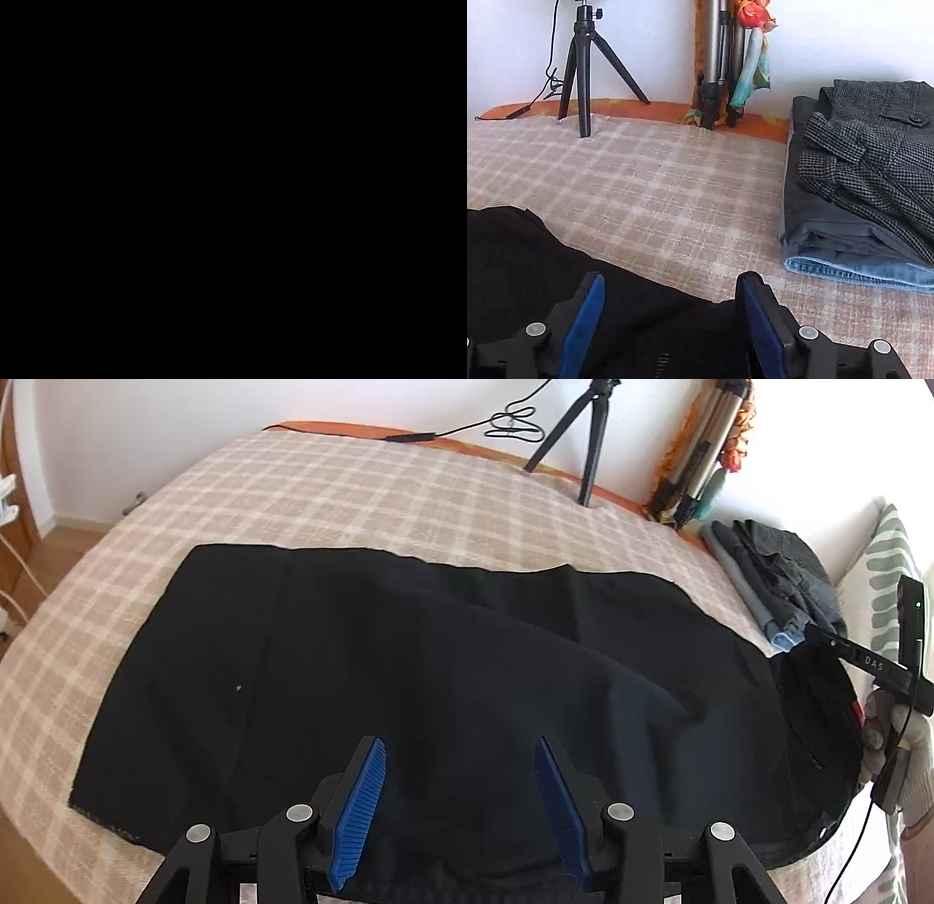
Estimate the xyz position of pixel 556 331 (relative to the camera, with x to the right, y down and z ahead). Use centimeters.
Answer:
(-4.2, 4.3, 6.5)

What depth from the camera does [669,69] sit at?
418mm

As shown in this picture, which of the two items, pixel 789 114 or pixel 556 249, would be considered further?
pixel 789 114

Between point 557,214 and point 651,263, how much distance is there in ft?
0.40

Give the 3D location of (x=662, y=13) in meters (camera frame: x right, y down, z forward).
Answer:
(-0.050, -0.273, 0.353)

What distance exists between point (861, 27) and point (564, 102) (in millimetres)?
472

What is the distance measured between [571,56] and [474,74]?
0.50 meters

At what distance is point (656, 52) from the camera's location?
40.1cm

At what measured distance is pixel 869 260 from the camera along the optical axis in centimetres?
18.2

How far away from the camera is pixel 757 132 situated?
1.252ft

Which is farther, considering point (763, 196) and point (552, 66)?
point (552, 66)

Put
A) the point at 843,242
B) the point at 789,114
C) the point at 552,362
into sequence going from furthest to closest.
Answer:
the point at 789,114 → the point at 843,242 → the point at 552,362

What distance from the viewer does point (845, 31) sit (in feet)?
0.96

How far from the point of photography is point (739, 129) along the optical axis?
38.5cm

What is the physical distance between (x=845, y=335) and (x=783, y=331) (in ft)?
0.47

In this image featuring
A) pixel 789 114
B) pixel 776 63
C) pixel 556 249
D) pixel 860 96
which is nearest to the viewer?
pixel 556 249

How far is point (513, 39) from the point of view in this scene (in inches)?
17.01

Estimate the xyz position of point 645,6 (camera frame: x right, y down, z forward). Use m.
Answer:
(-0.075, -0.289, 0.350)

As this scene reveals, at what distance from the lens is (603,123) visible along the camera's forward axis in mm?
396

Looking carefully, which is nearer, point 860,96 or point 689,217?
point 689,217

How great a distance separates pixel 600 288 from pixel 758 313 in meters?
0.06

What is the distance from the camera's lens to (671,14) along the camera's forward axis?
1.152 ft

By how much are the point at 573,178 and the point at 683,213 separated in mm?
146
